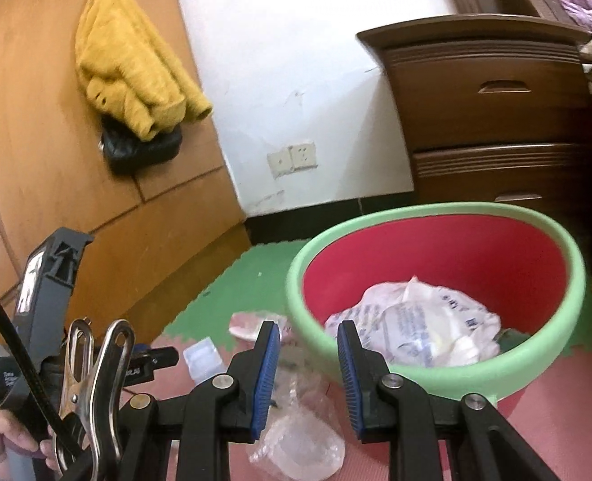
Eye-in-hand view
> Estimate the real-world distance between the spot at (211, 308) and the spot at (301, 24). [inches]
36.9 in
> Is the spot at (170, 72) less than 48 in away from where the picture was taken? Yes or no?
Yes
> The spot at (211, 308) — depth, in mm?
762 mm
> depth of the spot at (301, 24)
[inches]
27.4 in
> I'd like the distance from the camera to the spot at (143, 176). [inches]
27.0 in
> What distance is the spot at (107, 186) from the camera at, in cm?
58.1 cm
